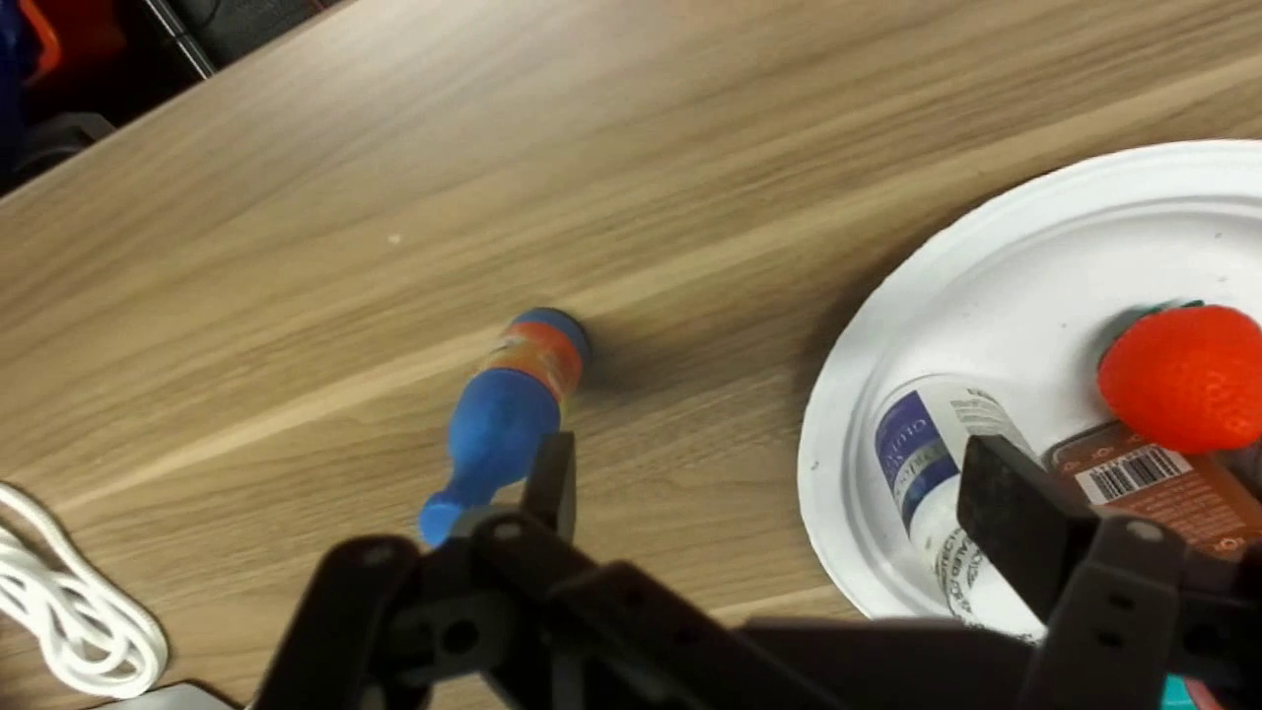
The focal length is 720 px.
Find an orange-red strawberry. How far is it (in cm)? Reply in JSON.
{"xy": [1183, 379], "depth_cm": 21.2}
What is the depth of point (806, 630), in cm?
9.7
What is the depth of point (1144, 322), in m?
0.228
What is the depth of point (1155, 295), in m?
0.239
